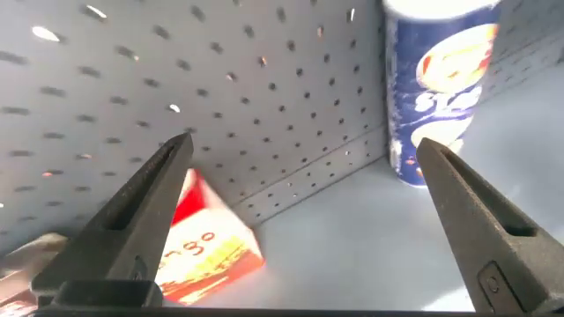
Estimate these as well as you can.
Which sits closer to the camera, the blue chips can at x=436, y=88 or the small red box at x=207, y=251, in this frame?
The blue chips can
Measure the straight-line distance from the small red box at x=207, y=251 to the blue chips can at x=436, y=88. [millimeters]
About 227 mm
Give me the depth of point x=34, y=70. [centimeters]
About 16.5 cm
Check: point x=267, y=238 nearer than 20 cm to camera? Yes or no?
No
